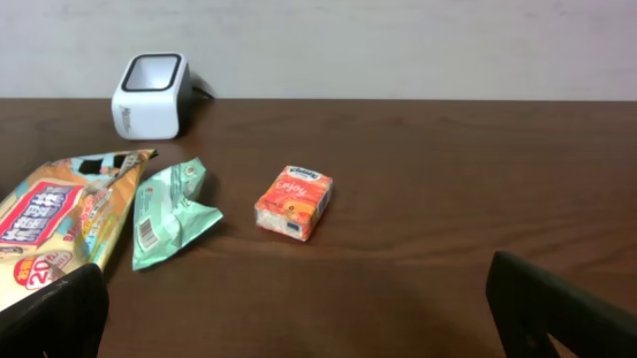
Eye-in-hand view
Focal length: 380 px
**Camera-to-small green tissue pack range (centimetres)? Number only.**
31.0

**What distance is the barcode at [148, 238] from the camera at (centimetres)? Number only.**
31.0

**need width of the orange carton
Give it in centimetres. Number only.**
5.5

